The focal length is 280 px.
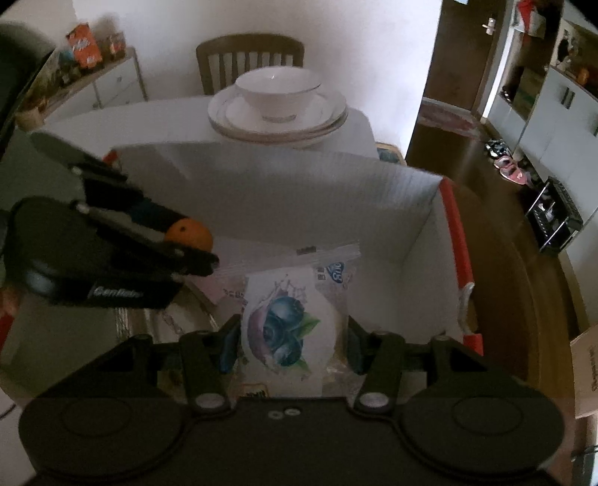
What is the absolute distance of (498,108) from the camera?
5.836ft

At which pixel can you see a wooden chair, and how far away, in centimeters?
(246,49), 84.2 centimeters

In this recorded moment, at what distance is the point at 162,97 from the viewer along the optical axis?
1100 mm

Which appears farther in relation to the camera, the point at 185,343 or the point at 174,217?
the point at 174,217

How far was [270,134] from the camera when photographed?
310 millimetres

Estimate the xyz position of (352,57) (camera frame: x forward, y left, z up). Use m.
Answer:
(0.862, -0.231, 0.768)

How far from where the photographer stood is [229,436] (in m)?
0.04

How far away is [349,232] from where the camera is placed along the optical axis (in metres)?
0.24

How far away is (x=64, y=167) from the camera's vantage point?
110 mm

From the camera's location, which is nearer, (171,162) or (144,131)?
(171,162)

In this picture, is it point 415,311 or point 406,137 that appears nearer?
point 415,311

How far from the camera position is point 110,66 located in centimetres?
79.4

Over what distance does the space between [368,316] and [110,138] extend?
0.53 meters

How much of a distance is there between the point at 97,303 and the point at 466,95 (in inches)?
122.70

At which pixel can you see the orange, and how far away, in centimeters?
[189,233], 18.0 centimeters

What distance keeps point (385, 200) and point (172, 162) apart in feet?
0.57

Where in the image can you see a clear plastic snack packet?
(287, 321)

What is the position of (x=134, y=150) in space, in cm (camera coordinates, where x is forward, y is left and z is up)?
(19.7, 13.4, 8.9)

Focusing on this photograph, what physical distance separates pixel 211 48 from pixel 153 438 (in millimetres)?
1205

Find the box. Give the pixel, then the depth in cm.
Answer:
[418, 209], 19.6 cm

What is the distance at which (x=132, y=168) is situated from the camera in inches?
8.42
